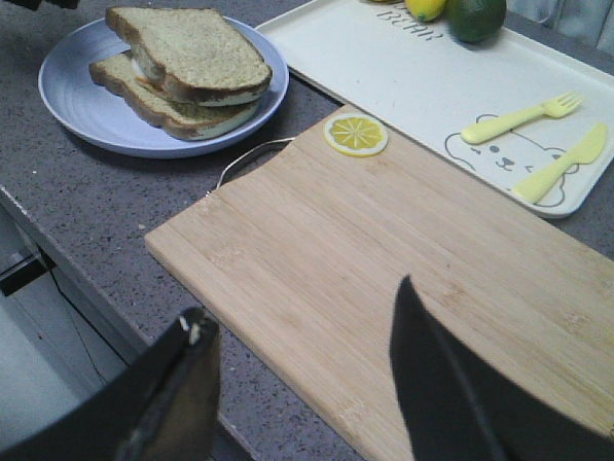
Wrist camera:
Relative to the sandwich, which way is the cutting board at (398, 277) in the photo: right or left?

Right.

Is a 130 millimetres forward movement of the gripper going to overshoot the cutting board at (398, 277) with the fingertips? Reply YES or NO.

NO.

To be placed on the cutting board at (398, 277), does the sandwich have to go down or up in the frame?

Down.

